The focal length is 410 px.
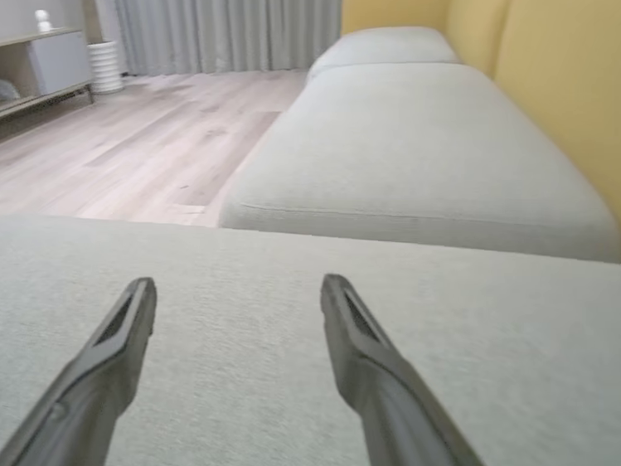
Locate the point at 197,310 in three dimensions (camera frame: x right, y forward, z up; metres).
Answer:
(-0.096, 0.337, -0.066)

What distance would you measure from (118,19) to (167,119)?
197.7 centimetres

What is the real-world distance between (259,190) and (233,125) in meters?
1.66

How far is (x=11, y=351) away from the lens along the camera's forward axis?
0.29 m

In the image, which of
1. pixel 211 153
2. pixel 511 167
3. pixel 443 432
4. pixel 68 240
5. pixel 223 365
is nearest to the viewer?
pixel 443 432

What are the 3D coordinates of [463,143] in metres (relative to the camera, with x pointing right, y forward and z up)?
(0.251, 0.751, 0.148)

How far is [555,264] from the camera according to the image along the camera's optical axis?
0.43 metres

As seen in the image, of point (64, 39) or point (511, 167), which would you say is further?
point (64, 39)

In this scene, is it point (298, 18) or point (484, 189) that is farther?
point (298, 18)

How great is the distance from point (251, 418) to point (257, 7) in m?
3.79

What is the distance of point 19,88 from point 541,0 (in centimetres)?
271.3

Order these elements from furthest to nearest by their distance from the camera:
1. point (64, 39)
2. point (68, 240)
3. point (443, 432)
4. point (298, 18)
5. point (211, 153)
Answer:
point (298, 18) → point (64, 39) → point (211, 153) → point (68, 240) → point (443, 432)

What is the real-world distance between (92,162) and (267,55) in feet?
7.56

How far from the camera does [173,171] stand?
1657mm

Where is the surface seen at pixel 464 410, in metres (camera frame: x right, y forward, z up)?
(0.094, 0.266, -0.109)

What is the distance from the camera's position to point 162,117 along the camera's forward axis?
7.934 feet

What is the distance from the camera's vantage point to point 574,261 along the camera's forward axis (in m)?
0.45

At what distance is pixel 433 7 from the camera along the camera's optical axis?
8.411ft

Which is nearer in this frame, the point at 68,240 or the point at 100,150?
the point at 68,240

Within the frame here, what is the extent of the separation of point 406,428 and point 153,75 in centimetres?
426.6

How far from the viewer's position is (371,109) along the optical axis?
0.95 meters

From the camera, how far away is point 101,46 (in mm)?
2958

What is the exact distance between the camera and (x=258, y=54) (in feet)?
11.91
